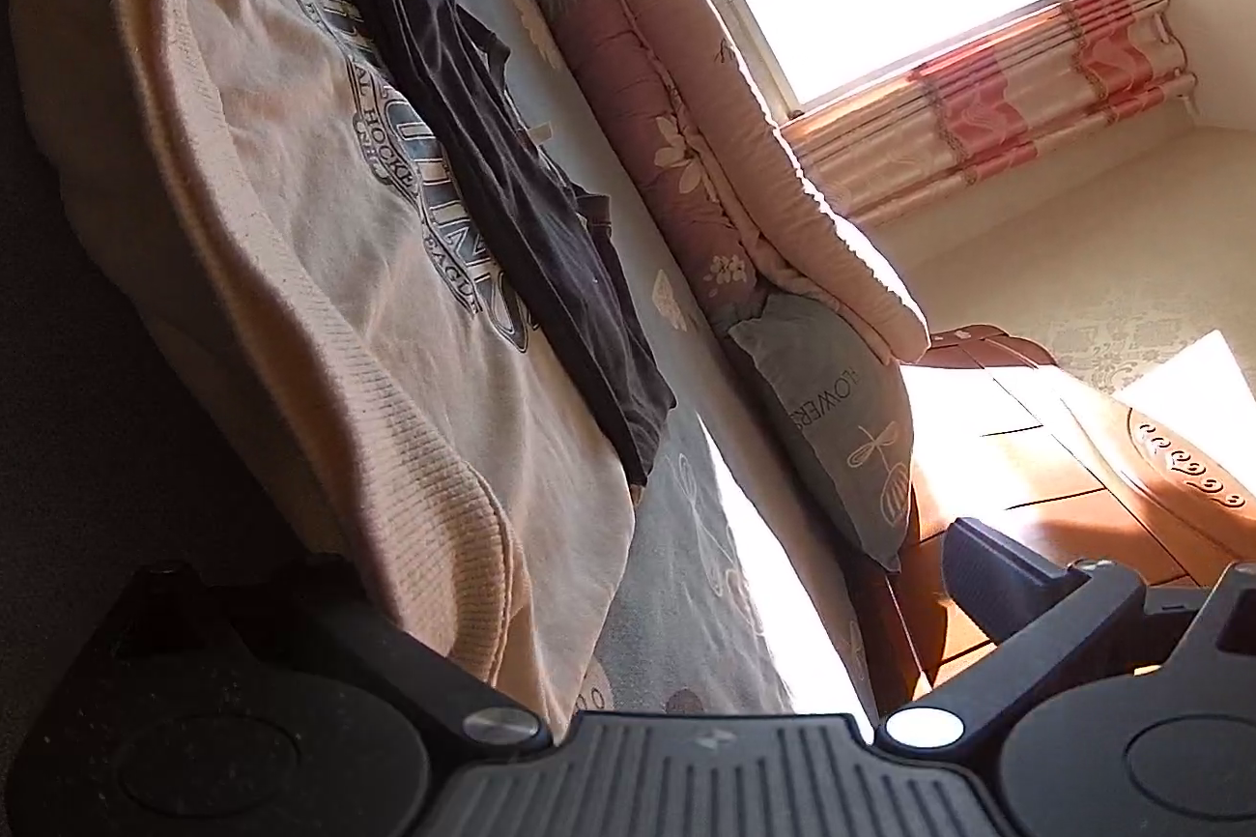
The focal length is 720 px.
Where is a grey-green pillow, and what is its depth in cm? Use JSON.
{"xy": [838, 405], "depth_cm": 98.0}
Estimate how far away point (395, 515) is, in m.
0.10
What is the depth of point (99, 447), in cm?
10.3
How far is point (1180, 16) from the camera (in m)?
2.25
